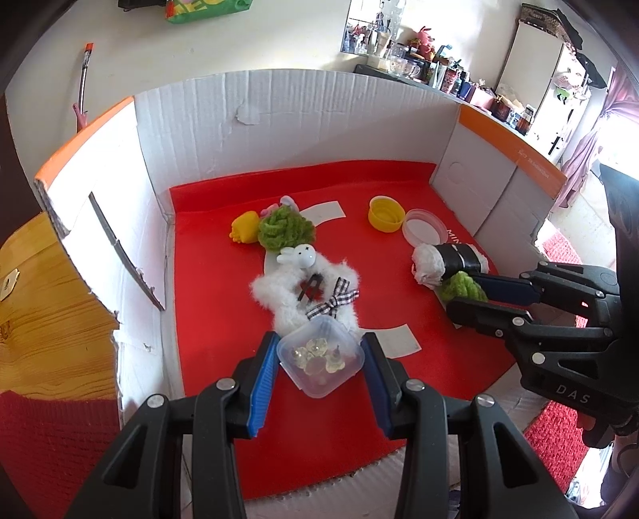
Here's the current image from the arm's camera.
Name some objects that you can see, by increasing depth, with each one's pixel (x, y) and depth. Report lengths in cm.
1. white cardboard box: [138, 271]; 10.3 cm
2. white fluffy toy: [278, 291]; 13.3 cm
3. yellow toy: [244, 228]; 15.4 cm
4. yellow plastic cup: [385, 214]; 19.3 cm
5. clear plastic lid: [419, 226]; 19.7 cm

